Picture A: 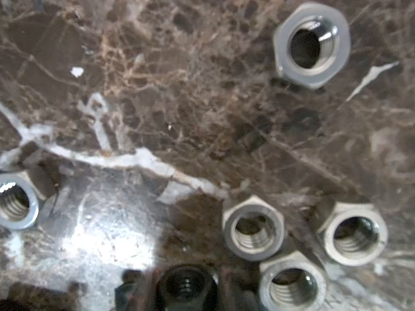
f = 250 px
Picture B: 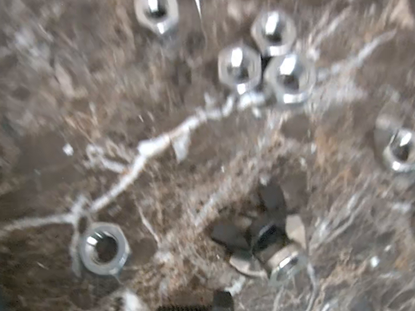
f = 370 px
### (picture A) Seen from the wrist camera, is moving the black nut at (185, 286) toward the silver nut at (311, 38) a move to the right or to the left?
right

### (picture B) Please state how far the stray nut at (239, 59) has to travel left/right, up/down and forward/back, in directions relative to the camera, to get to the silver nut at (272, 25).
17 mm right, 17 mm up, 3 mm forward

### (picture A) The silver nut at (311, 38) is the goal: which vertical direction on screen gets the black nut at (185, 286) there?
up

